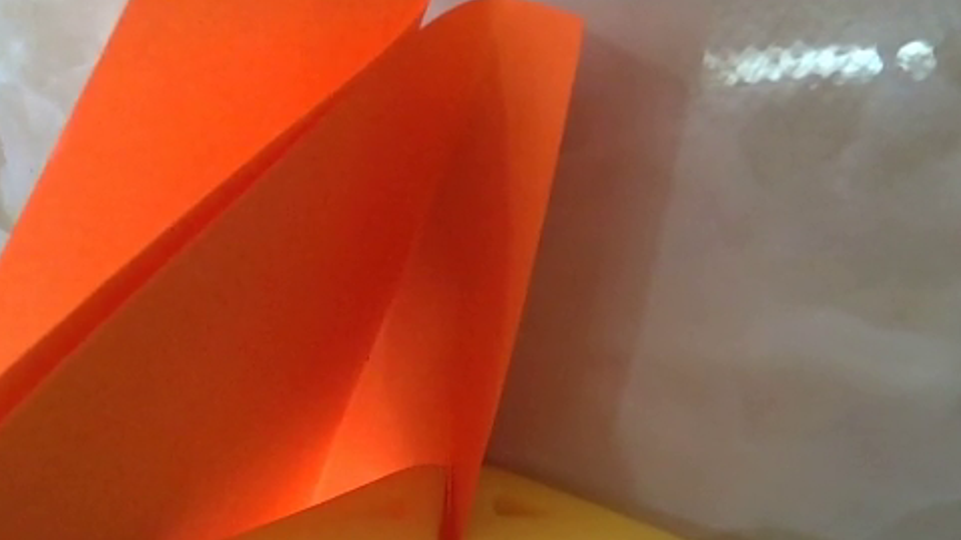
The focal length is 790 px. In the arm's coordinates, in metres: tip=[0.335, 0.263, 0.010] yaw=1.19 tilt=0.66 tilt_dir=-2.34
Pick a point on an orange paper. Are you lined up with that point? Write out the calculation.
Orange paper: pixel (249, 310)
Going straight down, the gripper lands at: (461, 494)
Offset right in the picture ≈ -0.009 m
Offset up in the picture ≈ 0.029 m
Picture right, in the arm's axes = (cos(yaw), sin(yaw)) = (cos(1.19), sin(1.19)) = (0.372, 0.928)
Picture up, in the arm's axes = (-sin(yaw), cos(yaw)) = (-0.928, 0.372)
Move = offset right × picture right + offset up × picture up = -0.009 × (0.372, 0.928) + 0.029 × (-0.928, 0.372) = (-0.030, 0.002) m
Target = tip + move = (0.335, 0.263) + (-0.030, 0.002) = (0.305, 0.265) m
Length of the move = √((-0.030)² + 0.002²) = 0.030 m
Lined up (within 0.02 m)? 0.030 ≥ 0.02, so no
